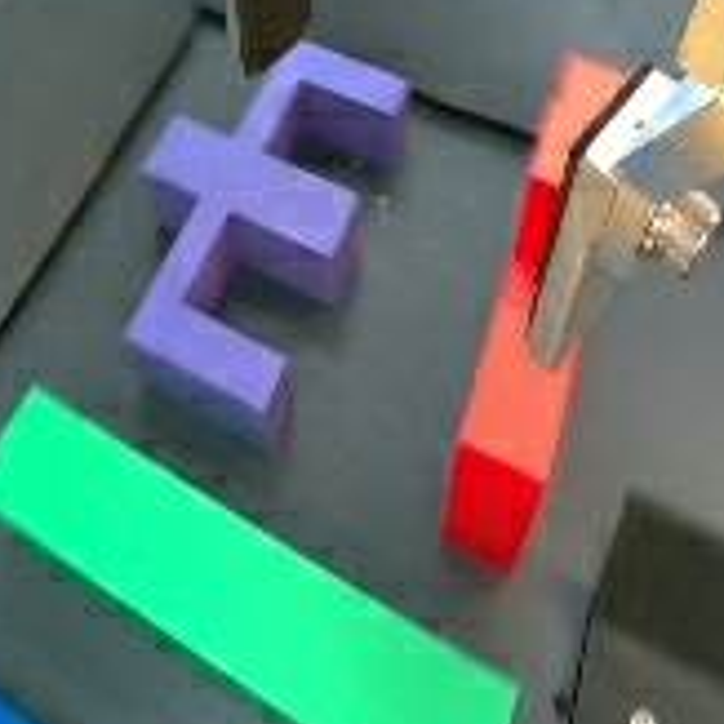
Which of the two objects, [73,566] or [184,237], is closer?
[73,566]

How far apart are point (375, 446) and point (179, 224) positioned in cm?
13.0

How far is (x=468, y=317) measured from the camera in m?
0.328

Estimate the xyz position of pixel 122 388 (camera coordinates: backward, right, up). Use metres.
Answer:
(-0.314, -0.108, -0.009)

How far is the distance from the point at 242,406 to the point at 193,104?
6.51 inches

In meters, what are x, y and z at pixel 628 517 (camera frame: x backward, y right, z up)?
(-0.254, 0.096, -0.042)

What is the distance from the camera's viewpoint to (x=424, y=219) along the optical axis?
0.351 meters

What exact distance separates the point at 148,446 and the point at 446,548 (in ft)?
0.429

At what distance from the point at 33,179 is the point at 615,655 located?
0.301 meters

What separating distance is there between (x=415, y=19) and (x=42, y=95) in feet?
0.642

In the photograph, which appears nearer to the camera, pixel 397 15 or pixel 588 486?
pixel 588 486

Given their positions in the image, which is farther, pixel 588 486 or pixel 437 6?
pixel 437 6

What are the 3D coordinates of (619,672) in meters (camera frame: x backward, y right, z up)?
(-0.261, 0.095, -0.085)

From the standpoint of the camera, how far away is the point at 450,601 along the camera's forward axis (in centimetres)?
27.7

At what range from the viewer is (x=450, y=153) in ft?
1.210

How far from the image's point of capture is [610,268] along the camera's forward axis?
12.0cm

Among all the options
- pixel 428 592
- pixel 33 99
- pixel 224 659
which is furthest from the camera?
pixel 33 99

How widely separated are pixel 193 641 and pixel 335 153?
209mm

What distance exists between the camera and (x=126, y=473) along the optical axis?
258 millimetres

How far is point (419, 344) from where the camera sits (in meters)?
0.323

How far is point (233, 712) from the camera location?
26.1 cm

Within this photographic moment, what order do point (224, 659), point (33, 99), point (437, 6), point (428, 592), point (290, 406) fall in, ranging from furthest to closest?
point (437, 6) > point (33, 99) > point (290, 406) > point (428, 592) > point (224, 659)

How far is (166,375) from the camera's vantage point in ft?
0.975
